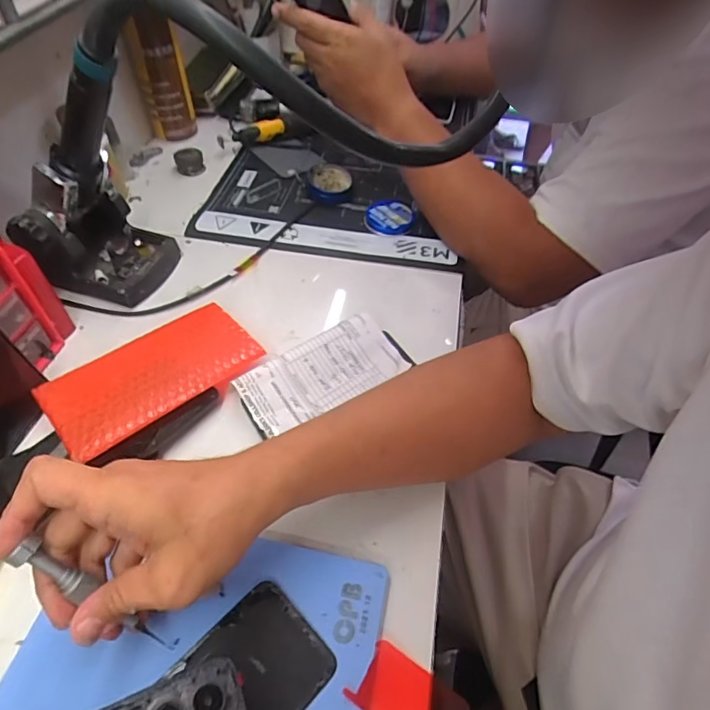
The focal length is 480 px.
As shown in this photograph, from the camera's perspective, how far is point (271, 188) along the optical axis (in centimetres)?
67.5

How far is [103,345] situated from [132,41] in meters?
0.443

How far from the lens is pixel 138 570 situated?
0.886ft

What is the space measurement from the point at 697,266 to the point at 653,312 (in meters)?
0.034

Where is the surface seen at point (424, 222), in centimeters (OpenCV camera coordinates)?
(8.7, -16.6, 60.8)

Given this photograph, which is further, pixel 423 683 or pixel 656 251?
pixel 656 251

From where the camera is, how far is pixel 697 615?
269 millimetres

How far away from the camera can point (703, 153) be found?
18.61 inches

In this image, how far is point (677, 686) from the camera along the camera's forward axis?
0.275m

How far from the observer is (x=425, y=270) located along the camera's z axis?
566mm

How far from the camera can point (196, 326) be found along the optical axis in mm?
467

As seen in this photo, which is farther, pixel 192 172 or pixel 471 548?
pixel 192 172

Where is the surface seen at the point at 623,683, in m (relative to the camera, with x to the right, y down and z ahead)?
(0.176, 0.215, 0.317)

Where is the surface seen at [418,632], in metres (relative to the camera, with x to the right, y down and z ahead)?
(0.043, 0.186, 0.324)

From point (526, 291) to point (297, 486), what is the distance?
382 millimetres

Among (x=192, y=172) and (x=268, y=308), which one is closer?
(x=268, y=308)

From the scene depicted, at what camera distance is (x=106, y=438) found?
38.3cm

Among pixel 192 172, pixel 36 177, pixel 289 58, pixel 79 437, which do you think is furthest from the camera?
pixel 289 58

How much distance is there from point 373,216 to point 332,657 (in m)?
0.481

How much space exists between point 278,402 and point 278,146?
48.5cm

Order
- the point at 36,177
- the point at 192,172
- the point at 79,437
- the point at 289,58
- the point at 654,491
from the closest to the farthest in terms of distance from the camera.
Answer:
the point at 654,491
the point at 79,437
the point at 36,177
the point at 192,172
the point at 289,58

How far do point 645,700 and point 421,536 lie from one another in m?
0.164

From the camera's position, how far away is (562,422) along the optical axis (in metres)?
0.384
